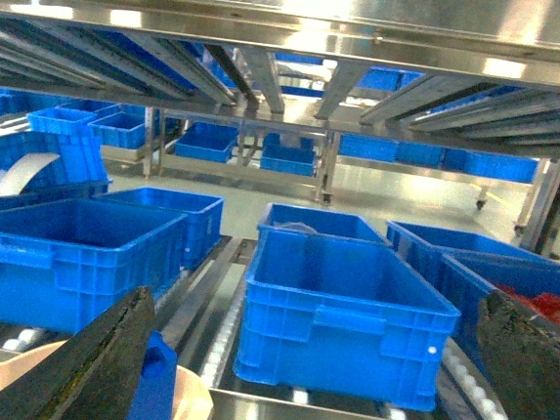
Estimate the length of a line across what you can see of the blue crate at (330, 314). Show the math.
True size ≈ 30.0 cm
Opposite edges: (247, 300), (448, 335)
Apparent size = √((448 - 247)² + (335 - 300)²) = 204 px
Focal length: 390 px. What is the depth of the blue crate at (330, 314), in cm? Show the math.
Depth = focal length · true size / apparent size = 390 · 30.0 / 204 = 57.4 cm
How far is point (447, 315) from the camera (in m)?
0.563
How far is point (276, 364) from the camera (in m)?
0.595
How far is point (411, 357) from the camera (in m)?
0.578
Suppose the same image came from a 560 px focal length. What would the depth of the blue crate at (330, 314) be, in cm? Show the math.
Depth = focal length · true size / apparent size = 560 · 30.0 / 204 = 82.4 cm
